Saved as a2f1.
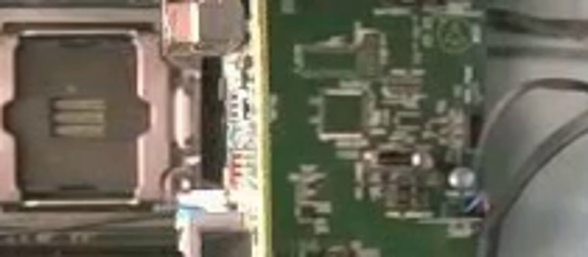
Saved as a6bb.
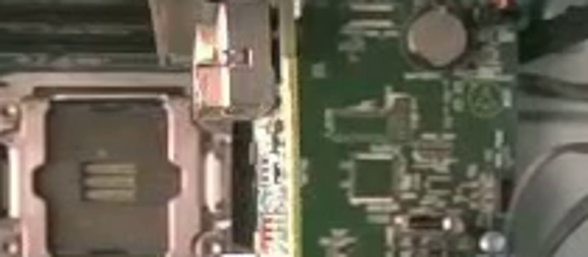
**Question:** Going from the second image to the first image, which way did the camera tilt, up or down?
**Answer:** down

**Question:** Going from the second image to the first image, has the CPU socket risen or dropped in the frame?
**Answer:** risen

